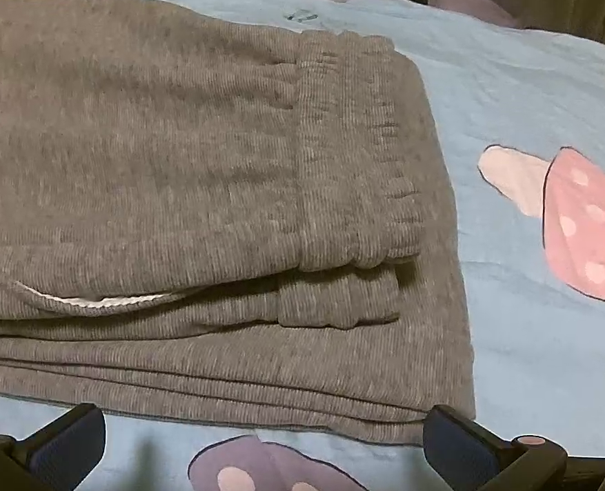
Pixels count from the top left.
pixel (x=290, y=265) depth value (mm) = 194
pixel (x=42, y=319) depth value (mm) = 185
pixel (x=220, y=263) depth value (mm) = 187
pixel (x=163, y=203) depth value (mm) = 216
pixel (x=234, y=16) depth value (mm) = 454
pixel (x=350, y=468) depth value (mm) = 200
